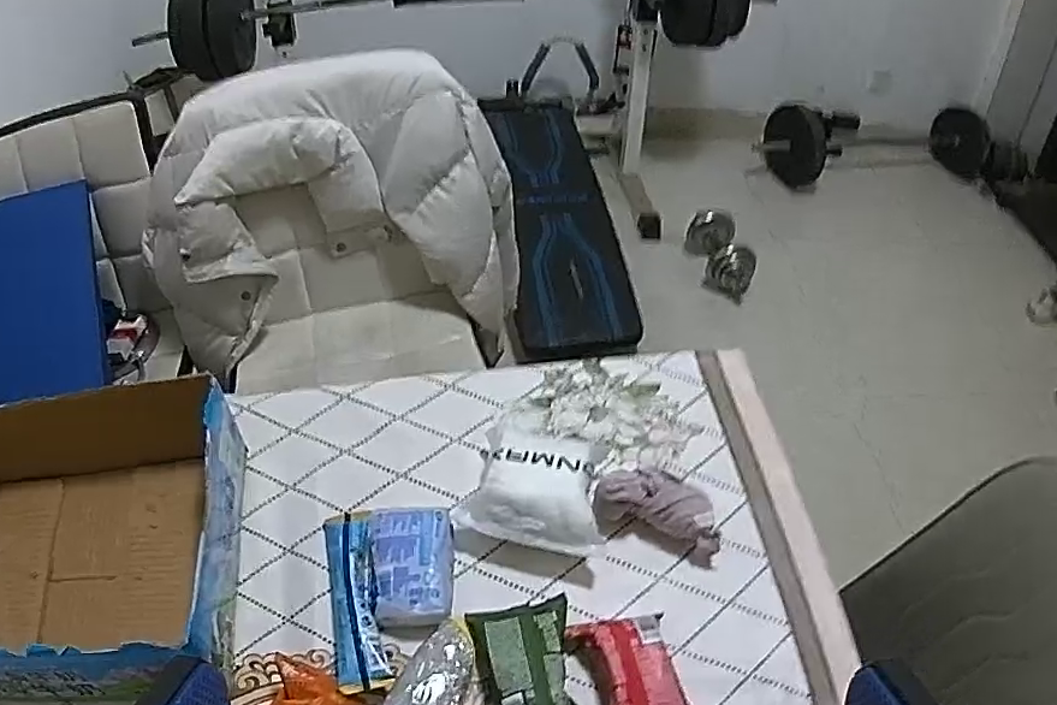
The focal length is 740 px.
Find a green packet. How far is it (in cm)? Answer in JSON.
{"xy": [517, 645], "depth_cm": 54.5}
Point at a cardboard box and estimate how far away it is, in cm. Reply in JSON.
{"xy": [63, 547], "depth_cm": 60.3}
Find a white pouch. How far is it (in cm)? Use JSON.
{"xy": [530, 498], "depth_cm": 60.4}
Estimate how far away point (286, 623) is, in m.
0.581
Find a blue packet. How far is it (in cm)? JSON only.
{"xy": [410, 543], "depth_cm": 59.7}
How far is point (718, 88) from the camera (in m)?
2.293
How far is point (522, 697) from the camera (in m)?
0.514
